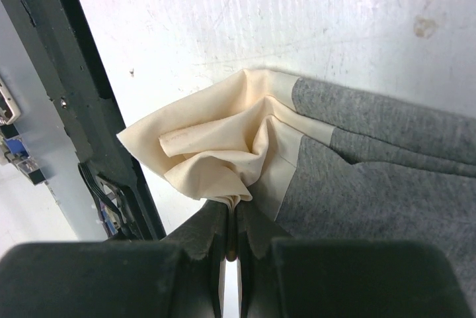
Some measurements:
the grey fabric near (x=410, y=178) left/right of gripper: right
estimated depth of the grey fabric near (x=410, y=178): 8.3 centimeters
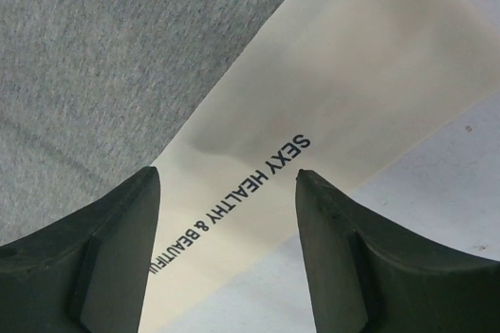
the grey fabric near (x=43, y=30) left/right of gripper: left
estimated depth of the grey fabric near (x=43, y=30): 15.8 centimeters
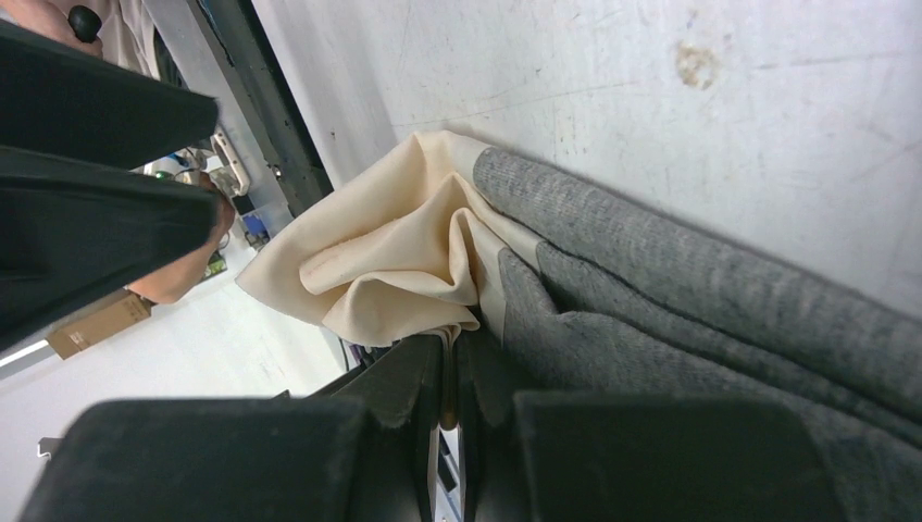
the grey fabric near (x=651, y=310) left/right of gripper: right
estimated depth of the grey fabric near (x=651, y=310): 6.8 centimeters
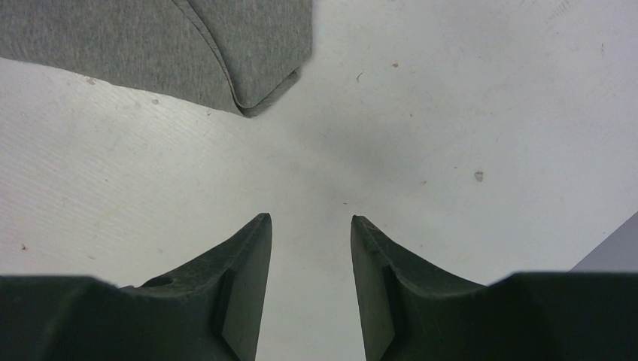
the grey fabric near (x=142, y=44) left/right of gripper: left
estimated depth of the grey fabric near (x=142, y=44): 22.0 centimeters
